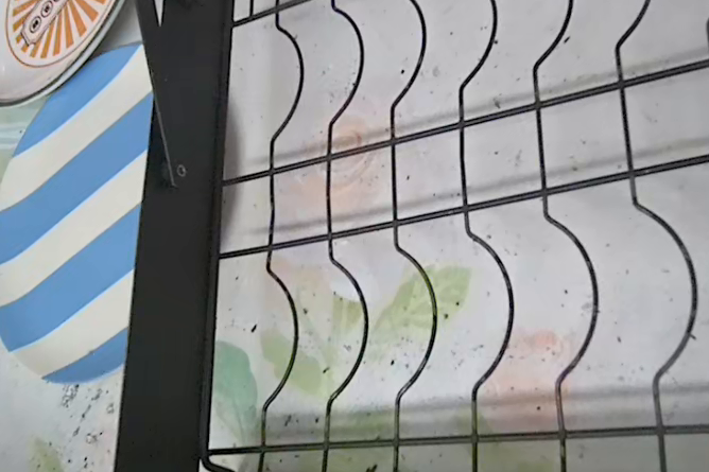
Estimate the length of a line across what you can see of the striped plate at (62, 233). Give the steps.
Real span ≈ 19.3 cm
Edges: (47, 379), (81, 68)
Span in pixels = √((81 − 47)² + (379 − 68)²) = 313 px
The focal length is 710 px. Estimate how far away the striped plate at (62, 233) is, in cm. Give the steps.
Distance = focal length × real span / span in pixels = 710 × 19.3 / 313 = 43.8 cm
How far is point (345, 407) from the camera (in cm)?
33.4
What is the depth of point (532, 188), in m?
0.307
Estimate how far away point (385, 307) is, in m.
0.334
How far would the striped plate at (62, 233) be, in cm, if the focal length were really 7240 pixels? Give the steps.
Distance = focal length × real span / span in pixels = 7240 × 19.3 / 313 = 446.4 cm
